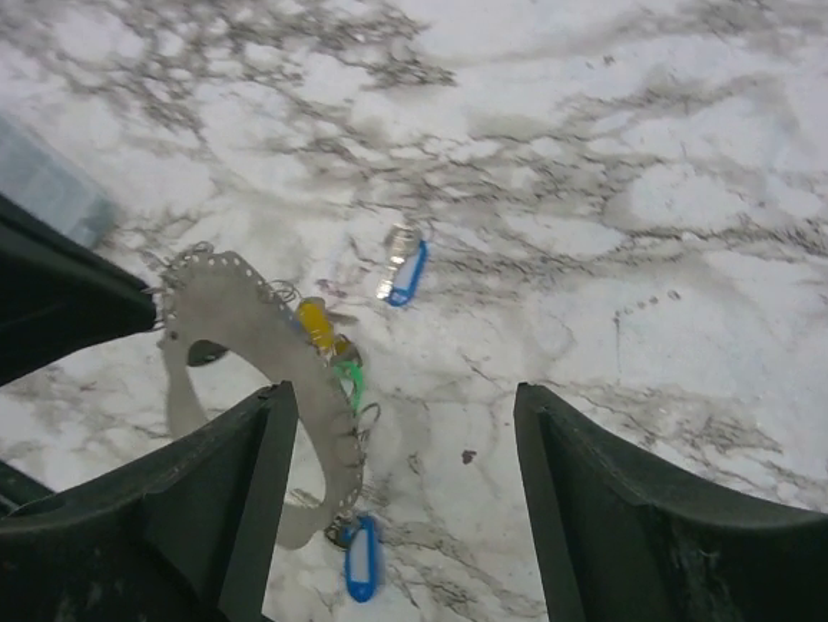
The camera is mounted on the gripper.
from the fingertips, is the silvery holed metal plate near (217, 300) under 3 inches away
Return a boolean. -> False
